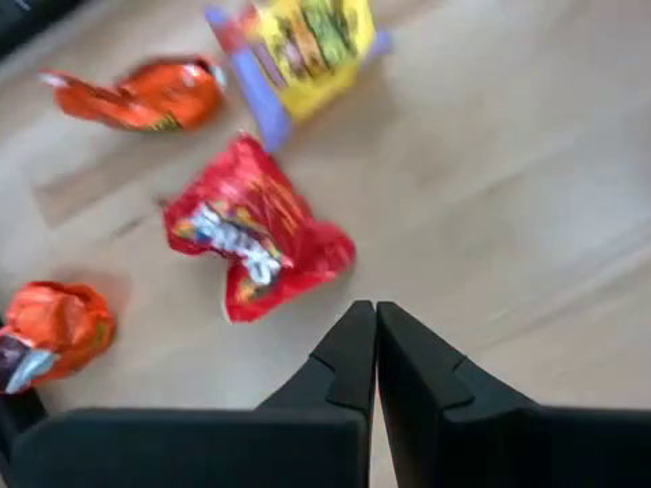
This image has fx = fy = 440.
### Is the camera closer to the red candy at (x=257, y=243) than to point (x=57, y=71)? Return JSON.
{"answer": true}

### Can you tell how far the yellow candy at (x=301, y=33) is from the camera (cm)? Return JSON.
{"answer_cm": 20.3}

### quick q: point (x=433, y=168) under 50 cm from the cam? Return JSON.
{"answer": true}

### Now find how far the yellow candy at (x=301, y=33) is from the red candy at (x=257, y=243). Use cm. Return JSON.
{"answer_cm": 9.9}

